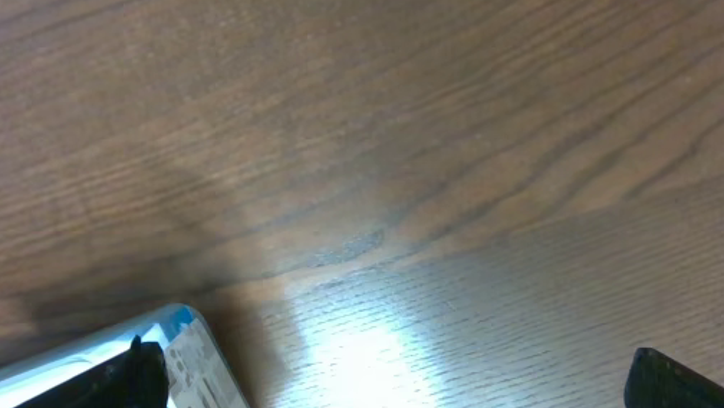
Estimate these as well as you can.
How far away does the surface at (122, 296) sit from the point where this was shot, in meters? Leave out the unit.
0.307
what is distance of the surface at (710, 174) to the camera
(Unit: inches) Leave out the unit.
9.7
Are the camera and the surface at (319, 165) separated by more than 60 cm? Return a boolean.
False
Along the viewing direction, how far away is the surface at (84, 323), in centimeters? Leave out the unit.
31.4
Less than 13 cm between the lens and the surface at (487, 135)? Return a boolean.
False
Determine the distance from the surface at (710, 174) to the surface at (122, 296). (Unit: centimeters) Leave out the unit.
36.0
